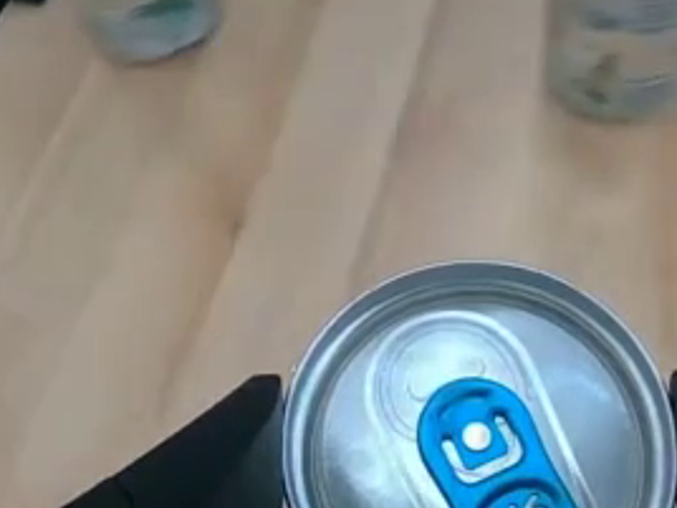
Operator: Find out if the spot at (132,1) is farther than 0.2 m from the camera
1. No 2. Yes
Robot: 2. Yes
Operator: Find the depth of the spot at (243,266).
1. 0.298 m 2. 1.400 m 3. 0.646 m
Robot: 1. 0.298 m
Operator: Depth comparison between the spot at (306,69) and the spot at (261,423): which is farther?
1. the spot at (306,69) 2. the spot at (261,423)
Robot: 1. the spot at (306,69)
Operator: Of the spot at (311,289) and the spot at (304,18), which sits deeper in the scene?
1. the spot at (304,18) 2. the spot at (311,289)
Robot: 1. the spot at (304,18)
